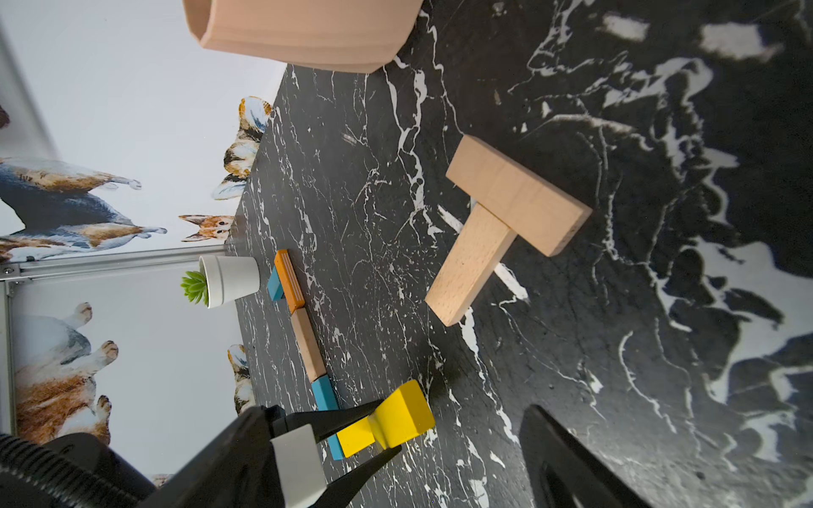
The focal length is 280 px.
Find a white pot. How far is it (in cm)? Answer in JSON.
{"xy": [233, 274], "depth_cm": 52.7}
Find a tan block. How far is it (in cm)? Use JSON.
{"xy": [526, 202], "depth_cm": 14.1}
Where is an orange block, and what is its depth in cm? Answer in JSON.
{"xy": [294, 299], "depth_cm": 40.1}
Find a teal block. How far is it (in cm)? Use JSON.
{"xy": [323, 388], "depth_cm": 36.1}
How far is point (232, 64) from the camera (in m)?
0.38
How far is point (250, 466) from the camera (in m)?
0.08
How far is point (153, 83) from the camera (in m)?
0.37
